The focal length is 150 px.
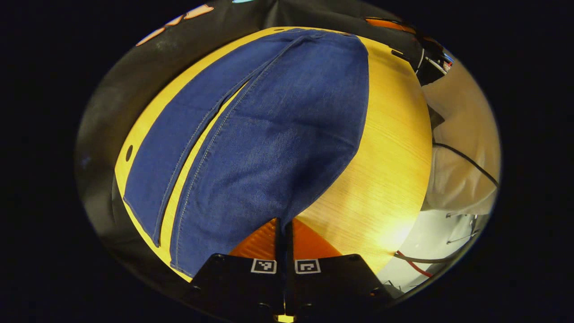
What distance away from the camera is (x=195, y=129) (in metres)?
0.190

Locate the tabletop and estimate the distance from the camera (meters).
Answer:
(394, 233), 0.115 meters

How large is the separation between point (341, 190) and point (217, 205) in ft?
0.460

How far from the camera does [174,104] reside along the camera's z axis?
0.710 ft

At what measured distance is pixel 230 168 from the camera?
15.9 centimetres

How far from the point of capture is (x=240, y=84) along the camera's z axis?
205 mm

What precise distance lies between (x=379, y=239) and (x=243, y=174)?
18.1cm

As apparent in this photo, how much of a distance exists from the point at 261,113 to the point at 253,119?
1.4 centimetres

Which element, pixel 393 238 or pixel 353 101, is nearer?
pixel 393 238

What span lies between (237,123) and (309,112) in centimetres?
9.6

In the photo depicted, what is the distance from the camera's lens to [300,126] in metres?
0.164

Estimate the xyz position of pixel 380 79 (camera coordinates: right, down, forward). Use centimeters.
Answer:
(16.8, -17.3, 17.4)

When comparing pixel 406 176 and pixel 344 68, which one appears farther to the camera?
pixel 344 68

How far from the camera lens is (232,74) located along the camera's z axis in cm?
21.9

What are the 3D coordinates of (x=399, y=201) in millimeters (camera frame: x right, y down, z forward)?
(131, 49, 123)

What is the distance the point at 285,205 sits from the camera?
0.464 ft

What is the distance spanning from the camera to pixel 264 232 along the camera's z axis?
0.346 feet
